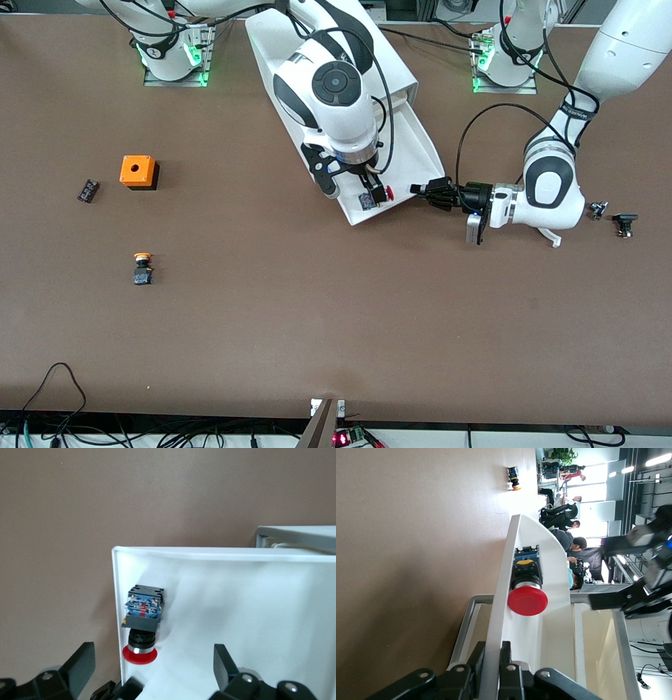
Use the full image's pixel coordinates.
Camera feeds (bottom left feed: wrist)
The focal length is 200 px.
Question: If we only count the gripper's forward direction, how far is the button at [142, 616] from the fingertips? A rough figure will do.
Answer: 4cm

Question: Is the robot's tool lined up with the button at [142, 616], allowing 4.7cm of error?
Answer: yes

